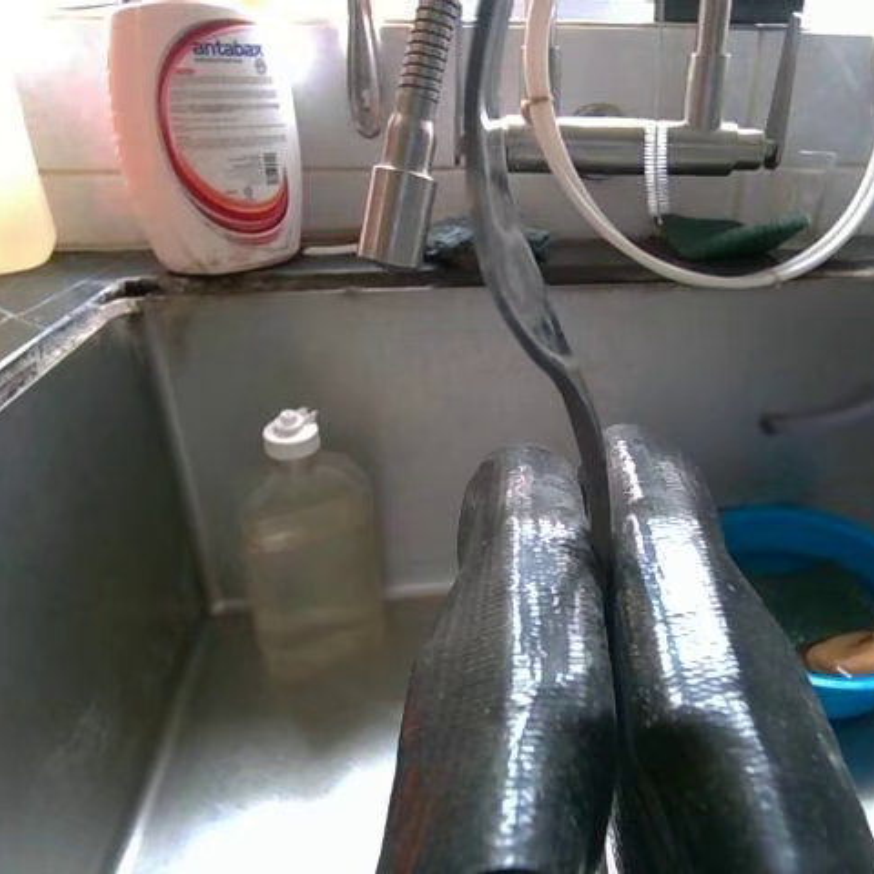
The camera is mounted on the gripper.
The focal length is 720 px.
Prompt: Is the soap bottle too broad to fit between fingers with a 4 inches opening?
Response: no

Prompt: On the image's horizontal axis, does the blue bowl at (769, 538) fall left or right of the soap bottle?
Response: right

